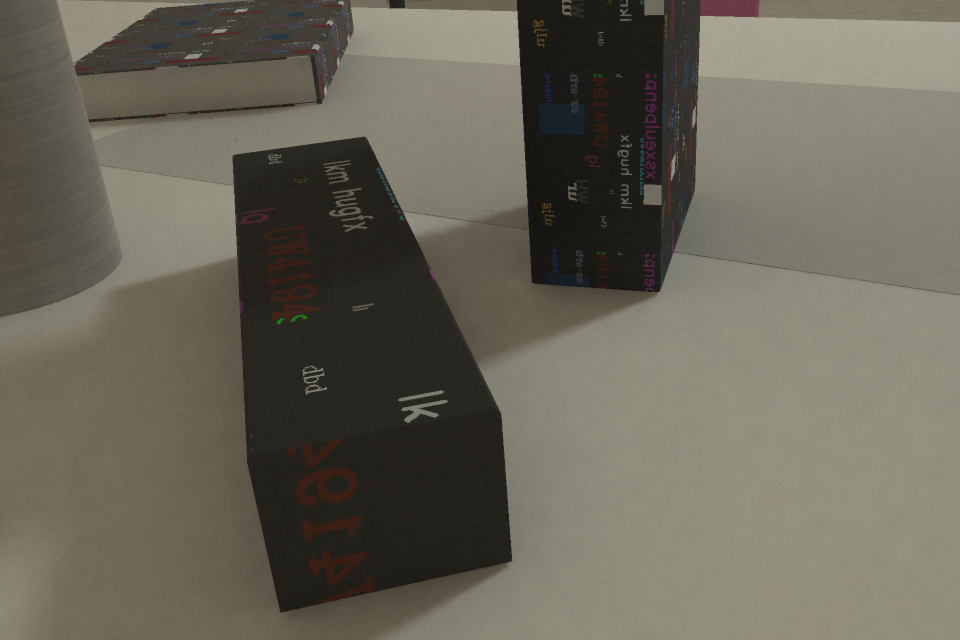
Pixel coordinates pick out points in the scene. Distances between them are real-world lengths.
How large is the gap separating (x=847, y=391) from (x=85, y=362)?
0.684 feet

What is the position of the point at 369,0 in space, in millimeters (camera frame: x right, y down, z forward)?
(-421, -1216, 3748)

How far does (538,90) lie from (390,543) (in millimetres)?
145

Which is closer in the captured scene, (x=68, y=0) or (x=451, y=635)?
(x=451, y=635)

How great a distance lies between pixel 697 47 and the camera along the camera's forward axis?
339mm

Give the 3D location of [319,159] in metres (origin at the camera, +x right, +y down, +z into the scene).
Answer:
(-0.052, -0.052, 0.319)

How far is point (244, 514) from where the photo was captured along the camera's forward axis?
0.216 m

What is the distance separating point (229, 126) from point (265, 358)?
32.3 centimetres

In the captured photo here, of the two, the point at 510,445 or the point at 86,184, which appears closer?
the point at 510,445

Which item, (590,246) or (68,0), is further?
(68,0)

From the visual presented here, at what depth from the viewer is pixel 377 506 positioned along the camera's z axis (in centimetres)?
18.1

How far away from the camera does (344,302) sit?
8.79 inches

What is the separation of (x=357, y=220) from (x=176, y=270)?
101mm

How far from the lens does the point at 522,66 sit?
10.87 inches

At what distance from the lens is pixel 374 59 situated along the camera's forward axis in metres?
0.610

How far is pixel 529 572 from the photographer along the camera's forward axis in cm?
19.3

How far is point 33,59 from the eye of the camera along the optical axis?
0.299 meters
